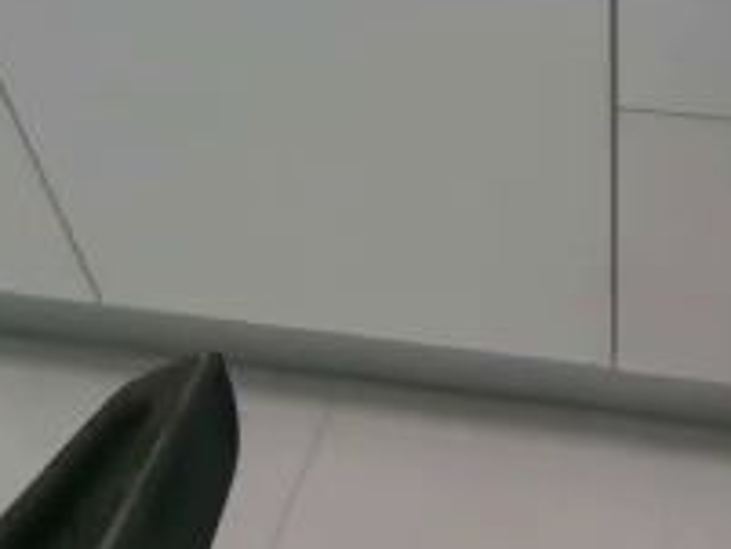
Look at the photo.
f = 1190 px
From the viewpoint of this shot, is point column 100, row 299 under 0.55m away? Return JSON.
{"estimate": false}
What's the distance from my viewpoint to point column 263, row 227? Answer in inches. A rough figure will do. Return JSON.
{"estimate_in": 34}
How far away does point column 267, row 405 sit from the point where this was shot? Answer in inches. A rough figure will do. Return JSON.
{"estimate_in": 39}
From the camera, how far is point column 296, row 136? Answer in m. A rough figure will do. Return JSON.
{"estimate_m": 0.79}
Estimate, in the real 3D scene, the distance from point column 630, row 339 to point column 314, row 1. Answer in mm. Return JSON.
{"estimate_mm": 305}
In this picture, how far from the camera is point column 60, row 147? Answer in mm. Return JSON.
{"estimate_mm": 865}
